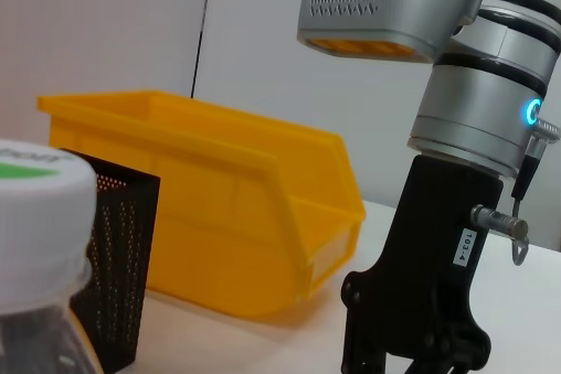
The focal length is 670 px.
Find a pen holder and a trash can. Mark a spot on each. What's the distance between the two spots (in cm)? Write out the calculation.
Pen holder: at (122, 254), depth ≈ 35.2 cm
Trash can: at (217, 204), depth ≈ 45.0 cm
Offset in the image plane ≈ 3.6 cm
Depth offset = 45.0 - 35.2 = 9.8 cm
Distance = sqrt(offset in the image plane^2 + depth offset^2) = sqrt(3.6^2 + 9.8^2) = 10.4 cm
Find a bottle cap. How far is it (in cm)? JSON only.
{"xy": [28, 204], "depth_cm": 9.8}
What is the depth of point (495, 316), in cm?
56.0
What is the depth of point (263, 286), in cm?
45.3
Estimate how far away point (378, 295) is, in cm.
31.4
